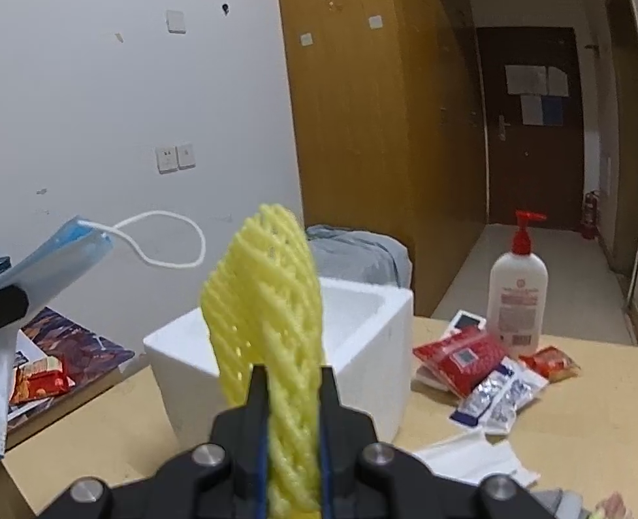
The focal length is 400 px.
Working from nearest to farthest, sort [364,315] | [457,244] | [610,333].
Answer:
[364,315], [610,333], [457,244]

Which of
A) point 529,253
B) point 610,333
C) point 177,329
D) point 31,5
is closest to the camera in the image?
point 177,329

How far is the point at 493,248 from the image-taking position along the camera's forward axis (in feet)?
10.658

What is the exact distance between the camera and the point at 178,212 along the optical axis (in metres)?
1.385

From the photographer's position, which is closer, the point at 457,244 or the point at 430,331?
the point at 430,331

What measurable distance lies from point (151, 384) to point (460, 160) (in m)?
2.640

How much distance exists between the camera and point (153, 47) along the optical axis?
118.3cm

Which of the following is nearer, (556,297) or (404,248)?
(404,248)

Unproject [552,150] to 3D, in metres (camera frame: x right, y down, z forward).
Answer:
(2.348, -1.095, 3.408)

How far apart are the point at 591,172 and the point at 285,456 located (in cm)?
427.5

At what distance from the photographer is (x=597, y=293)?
7.287ft

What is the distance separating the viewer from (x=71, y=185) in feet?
3.312

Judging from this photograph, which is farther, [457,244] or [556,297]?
[457,244]

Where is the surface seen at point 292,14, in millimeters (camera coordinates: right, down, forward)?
(-110, -1222, 1721)

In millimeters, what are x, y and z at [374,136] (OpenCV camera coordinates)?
(255, -554, 1747)

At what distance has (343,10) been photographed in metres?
1.594

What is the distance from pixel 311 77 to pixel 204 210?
86.2cm

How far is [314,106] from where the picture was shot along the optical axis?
1.846m

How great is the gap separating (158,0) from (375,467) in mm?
1581

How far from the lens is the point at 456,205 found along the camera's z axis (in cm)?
256.8

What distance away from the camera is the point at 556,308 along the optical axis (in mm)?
2138

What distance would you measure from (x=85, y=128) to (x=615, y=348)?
138.7 cm

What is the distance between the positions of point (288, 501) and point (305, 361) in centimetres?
4.0
